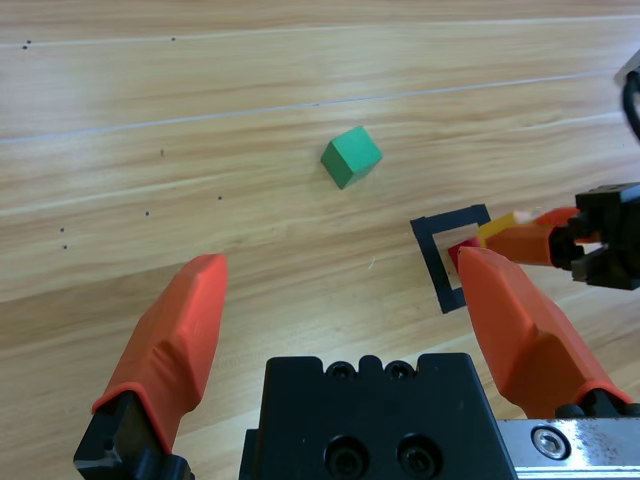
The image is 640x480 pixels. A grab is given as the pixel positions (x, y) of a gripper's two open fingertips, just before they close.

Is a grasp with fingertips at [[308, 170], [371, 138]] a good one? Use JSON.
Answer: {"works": true}

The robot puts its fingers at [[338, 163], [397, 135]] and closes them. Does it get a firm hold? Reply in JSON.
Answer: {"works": false, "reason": "finger_hits_object"}

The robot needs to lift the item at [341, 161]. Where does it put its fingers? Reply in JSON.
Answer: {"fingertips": [[323, 131], [371, 196]]}

